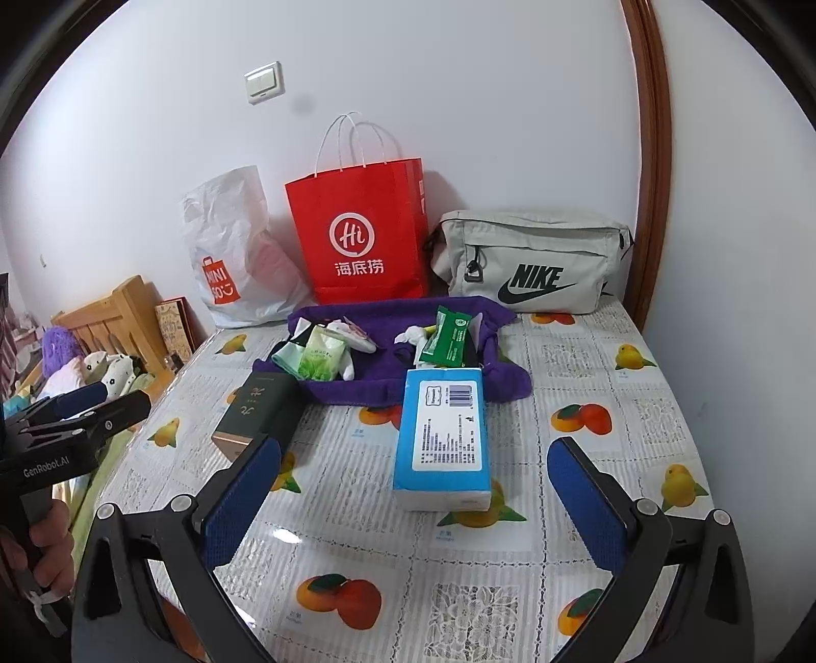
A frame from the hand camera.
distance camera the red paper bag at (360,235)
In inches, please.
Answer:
20.6 inches
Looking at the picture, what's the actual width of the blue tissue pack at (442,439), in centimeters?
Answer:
8.8 centimeters
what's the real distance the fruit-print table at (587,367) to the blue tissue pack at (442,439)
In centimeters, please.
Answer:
27.4 centimeters
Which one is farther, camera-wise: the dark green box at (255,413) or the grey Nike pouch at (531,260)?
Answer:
The grey Nike pouch
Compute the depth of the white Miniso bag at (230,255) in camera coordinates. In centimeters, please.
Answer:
48.8 centimeters
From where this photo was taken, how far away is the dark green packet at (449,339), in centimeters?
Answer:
44.0 centimeters
